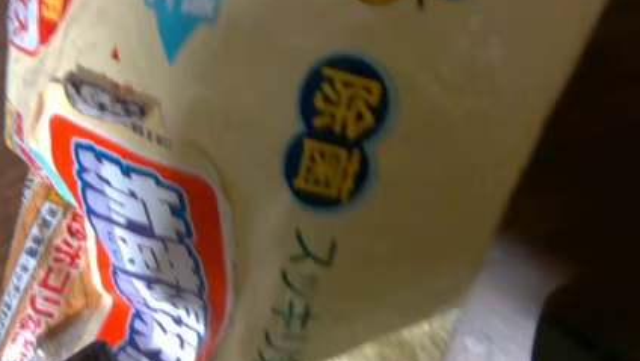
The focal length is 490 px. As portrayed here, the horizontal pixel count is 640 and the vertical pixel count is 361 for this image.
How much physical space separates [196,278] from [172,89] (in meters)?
0.03

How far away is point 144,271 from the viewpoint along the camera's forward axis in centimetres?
9.0

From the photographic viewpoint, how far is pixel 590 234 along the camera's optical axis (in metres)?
0.09

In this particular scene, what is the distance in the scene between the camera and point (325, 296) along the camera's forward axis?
0.272 feet

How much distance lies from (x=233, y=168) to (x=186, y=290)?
0.03m

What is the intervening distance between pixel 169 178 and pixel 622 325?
85 mm

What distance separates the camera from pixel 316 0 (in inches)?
2.63

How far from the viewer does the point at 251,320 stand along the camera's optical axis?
0.09m

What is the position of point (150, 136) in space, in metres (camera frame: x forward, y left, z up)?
(0.078, 0.027, 0.007)

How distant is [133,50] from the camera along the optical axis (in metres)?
0.08

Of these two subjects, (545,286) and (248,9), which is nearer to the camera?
(248,9)

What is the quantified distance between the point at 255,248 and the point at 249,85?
0.03 m

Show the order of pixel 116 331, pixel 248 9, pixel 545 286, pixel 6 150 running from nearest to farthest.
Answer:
pixel 248 9
pixel 545 286
pixel 116 331
pixel 6 150

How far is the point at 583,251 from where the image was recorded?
91 millimetres

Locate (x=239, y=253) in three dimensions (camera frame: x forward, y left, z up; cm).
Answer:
(8.1, 1.3, -1.2)

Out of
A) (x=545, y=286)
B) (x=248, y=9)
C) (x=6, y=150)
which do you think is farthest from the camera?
(x=6, y=150)

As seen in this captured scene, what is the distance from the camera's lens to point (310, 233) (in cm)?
7.7

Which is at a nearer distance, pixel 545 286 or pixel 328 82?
pixel 328 82

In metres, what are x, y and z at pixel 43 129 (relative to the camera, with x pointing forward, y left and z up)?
(0.091, 0.052, 0.010)

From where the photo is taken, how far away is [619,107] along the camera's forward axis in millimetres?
85

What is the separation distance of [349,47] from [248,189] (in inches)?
1.04
